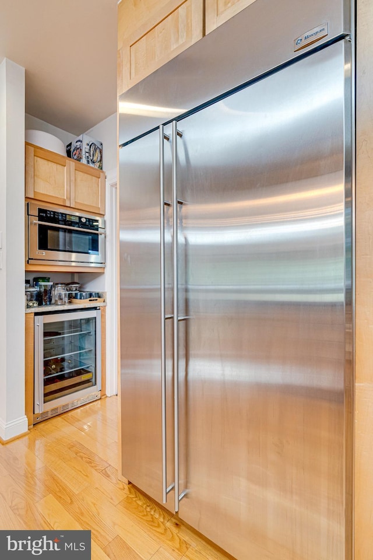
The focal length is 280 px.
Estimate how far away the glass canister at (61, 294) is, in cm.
266.8
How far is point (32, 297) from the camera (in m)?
2.345
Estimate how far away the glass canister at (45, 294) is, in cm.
261.1
